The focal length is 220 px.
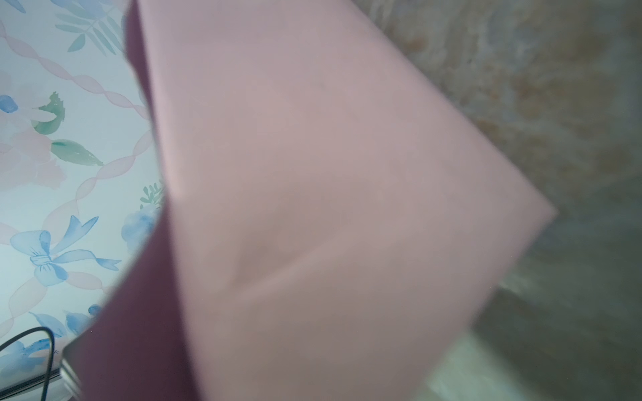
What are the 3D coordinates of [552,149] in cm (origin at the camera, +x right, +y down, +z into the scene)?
(6.1, -1.2, 5.6)

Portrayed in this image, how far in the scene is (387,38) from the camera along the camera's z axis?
3.32 inches

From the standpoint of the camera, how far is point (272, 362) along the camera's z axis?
9.1cm

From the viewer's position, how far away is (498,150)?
65 mm

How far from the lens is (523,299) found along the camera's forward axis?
0.066m

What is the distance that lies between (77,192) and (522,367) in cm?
76.2

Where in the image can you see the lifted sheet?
(330,174)

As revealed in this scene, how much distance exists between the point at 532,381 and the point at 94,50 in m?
0.769

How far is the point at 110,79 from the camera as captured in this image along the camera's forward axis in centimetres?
51.6

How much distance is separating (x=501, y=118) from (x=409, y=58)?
0.036 m

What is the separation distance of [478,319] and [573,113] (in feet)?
0.204

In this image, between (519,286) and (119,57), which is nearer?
(519,286)

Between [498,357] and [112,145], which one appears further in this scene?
[112,145]

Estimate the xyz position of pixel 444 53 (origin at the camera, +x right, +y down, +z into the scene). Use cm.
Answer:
(4.5, -4.4, 7.3)

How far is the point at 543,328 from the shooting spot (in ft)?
0.207

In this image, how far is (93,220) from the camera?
0.558m

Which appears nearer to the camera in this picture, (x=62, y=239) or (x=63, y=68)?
(x=63, y=68)

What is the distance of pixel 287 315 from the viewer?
91 millimetres
